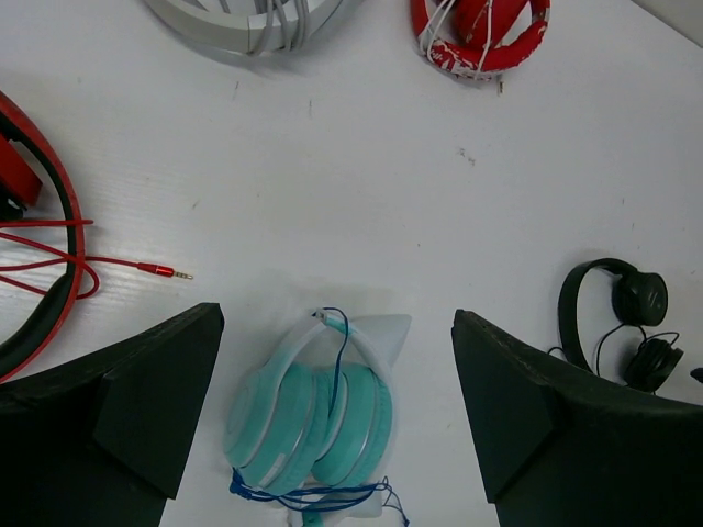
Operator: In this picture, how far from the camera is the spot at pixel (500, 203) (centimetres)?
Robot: 46.7
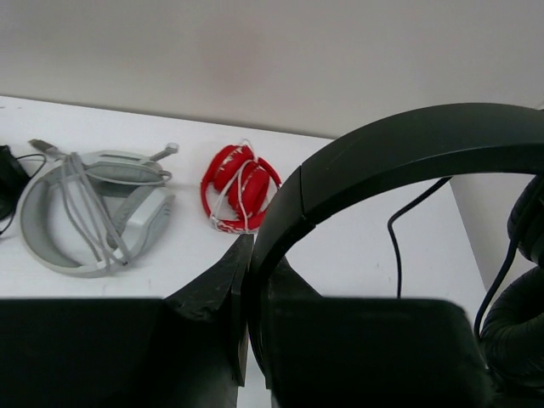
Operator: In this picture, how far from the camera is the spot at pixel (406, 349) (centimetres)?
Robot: 3.0
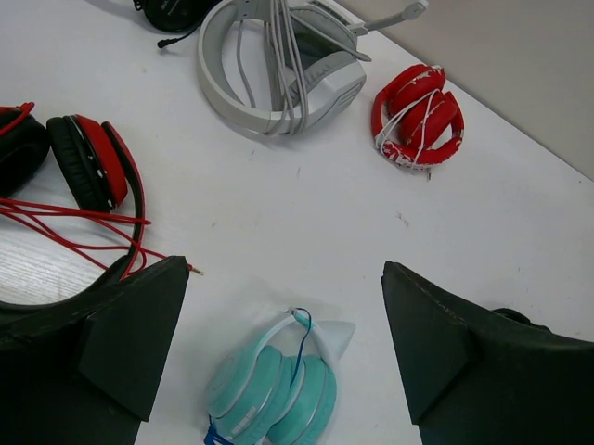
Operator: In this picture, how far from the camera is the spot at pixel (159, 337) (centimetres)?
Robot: 12.3
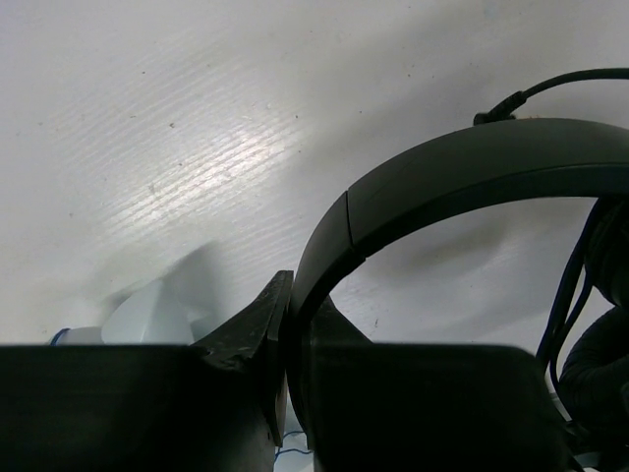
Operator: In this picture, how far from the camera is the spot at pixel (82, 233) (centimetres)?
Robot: 24.4
